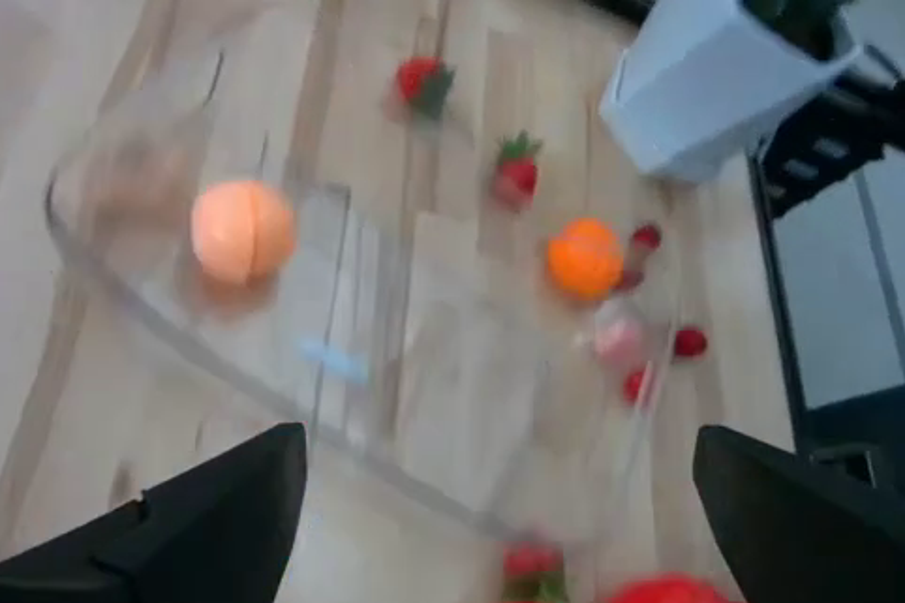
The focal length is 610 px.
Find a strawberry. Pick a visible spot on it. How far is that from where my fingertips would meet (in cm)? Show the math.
Where the fingertips would meet: pixel (504, 449), depth ≈ 11.0 cm
Strawberry: pixel (515, 175), depth ≈ 41.4 cm
Ahead = object depth - fingertip depth = 41.4 - 11.0 = 30.4 cm
Right of the fingertips ≈ 3.6 cm
Down from the fingertips ≈ -13.3 cm
Straight-line distance = √(ahead² + right² + down²) = √(30.4² + 3.6² + (-13.3)²) = 33.4 cm
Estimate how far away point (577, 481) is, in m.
0.378
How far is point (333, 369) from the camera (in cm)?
33.9
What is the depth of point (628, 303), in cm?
44.6
